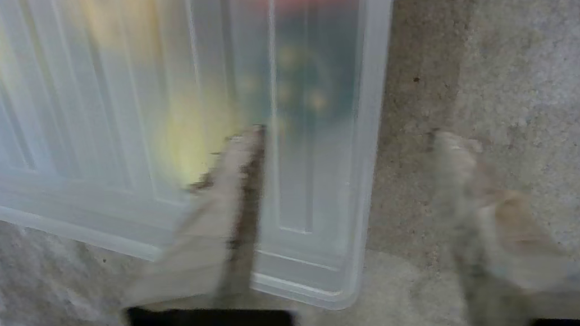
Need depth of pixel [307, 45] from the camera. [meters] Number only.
0.181

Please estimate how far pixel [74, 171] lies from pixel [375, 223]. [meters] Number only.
0.225

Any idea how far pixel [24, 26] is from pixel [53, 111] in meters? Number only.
0.056

